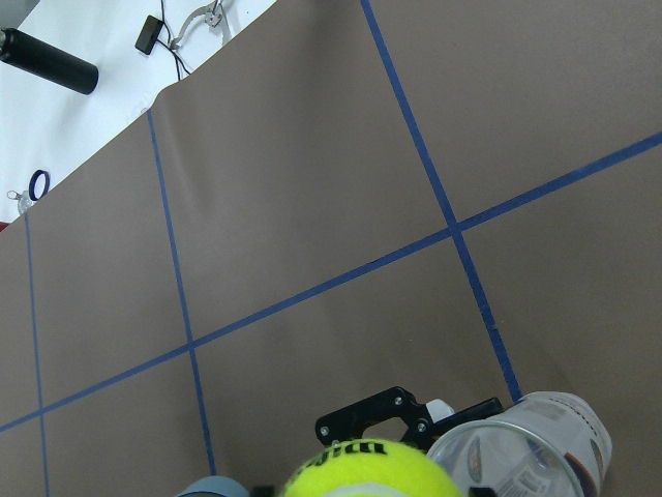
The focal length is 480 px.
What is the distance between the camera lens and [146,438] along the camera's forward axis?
2.164 ft

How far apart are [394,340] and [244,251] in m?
0.232

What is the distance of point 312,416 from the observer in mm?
529

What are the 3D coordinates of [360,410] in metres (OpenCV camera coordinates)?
(0.021, 0.118, 0.344)

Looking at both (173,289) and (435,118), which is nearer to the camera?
(435,118)

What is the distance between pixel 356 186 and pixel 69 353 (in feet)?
1.856

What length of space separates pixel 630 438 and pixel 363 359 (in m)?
0.243

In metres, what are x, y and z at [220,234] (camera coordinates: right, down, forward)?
(-0.147, -0.016, 0.637)

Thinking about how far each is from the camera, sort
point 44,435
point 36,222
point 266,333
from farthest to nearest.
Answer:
1. point 36,222
2. point 44,435
3. point 266,333

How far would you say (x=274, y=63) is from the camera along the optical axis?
2.052ft

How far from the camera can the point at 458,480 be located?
24.3 cm

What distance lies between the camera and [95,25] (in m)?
1.032

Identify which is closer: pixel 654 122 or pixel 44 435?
pixel 654 122

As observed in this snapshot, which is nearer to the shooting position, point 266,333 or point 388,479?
point 388,479

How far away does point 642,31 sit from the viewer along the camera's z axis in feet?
1.347

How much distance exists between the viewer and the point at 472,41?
49.0 centimetres

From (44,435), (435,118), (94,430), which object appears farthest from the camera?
(44,435)

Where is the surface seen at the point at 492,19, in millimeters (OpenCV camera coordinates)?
(163, -230, 481)

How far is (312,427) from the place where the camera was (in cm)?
52.8

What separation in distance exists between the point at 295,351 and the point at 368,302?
110 millimetres

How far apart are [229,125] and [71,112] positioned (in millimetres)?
597

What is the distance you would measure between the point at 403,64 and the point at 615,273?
30.2 cm

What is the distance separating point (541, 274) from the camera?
0.428m
